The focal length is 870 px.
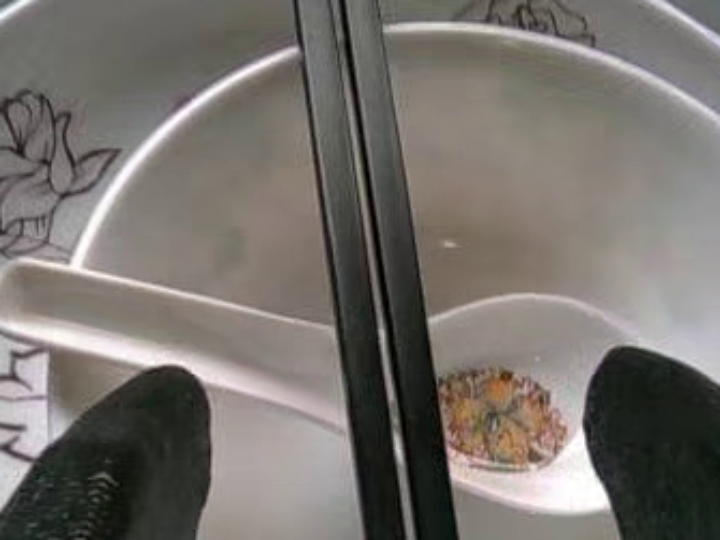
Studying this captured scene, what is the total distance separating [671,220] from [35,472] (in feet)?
0.43

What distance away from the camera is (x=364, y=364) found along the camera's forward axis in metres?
0.12

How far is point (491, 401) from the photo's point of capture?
0.564 feet

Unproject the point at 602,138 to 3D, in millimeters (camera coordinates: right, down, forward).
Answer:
(44, -24, 164)

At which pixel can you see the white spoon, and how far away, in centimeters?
(263, 351), 14.1 centimeters

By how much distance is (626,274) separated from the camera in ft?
0.57

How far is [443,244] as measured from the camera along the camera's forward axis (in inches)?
6.99

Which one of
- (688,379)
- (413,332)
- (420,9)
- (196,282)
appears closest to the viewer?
(688,379)

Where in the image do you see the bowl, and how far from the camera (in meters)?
[673, 188], 0.165 meters

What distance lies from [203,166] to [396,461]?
0.06 m

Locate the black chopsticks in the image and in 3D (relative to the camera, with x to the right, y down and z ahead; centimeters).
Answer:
(364, 343), at (0.0, 1.0, 11.9)

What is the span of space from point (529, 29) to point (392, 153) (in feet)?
0.29

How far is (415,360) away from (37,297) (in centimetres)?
5.3

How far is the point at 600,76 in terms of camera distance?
0.16m

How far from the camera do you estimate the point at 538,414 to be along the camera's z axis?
17.2 centimetres

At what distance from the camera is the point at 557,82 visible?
15.9cm

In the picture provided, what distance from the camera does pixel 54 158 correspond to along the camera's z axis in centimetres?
18.6

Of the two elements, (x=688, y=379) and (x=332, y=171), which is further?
(x=332, y=171)

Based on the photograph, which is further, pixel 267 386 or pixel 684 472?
pixel 267 386

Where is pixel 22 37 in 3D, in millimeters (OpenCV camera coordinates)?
(-68, -47, 177)
